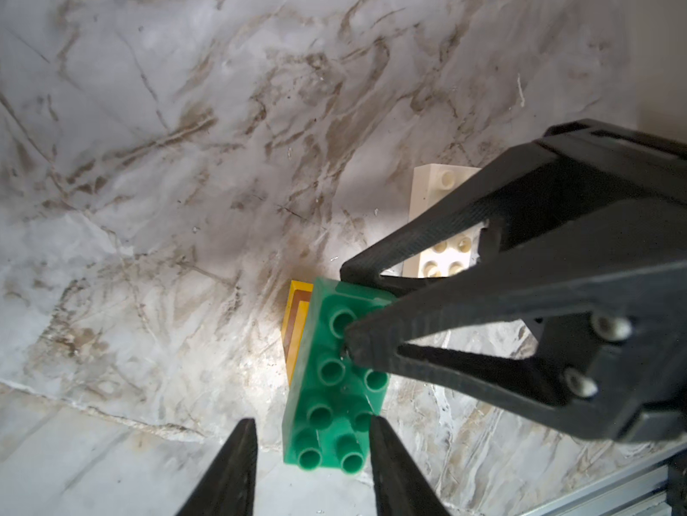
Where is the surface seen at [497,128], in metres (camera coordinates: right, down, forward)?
(0.093, -0.074, 0.191)

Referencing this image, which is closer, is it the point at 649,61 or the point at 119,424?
the point at 119,424

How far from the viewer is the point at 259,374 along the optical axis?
174 millimetres

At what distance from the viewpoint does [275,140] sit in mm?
156

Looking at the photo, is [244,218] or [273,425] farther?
[273,425]

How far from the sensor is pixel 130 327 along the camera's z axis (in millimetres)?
149

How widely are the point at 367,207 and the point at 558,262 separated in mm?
114

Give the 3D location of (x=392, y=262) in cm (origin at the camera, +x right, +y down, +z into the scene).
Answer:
(1.8, 0.2, 11.4)

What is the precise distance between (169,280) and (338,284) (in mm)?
106

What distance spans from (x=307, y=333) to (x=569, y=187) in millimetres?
96

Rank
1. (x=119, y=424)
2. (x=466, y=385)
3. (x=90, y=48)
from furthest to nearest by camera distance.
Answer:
(x=119, y=424), (x=90, y=48), (x=466, y=385)

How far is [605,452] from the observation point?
0.272 metres

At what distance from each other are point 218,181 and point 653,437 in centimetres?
18.8

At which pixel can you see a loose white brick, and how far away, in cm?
[425,191], 16.6 cm

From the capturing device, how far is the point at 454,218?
4.22 inches

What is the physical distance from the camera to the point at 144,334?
0.498 ft

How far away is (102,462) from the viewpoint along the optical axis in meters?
0.156

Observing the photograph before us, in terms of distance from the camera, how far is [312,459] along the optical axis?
0.100m

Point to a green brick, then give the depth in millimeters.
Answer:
(336,379), 96 millimeters
